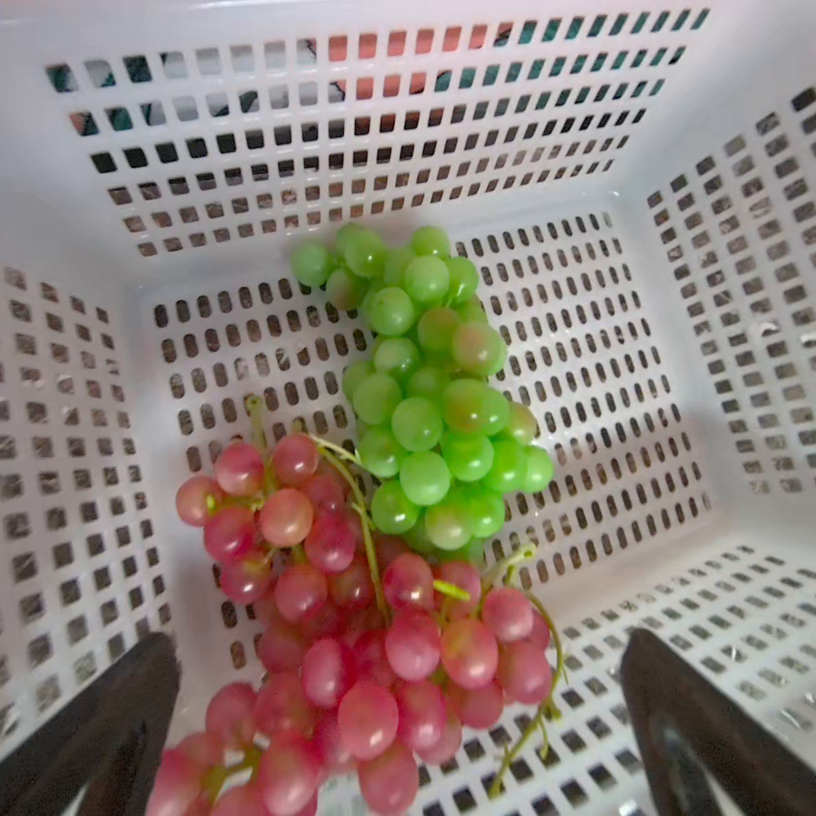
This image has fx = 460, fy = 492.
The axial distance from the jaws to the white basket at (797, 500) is 11.8 centimeters.
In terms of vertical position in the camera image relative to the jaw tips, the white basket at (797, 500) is further up.
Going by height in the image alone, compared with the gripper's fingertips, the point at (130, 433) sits higher.
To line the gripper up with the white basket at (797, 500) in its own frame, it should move 20.0 centimeters right and 5.8 centimeters down.
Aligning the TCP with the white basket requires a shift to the right.
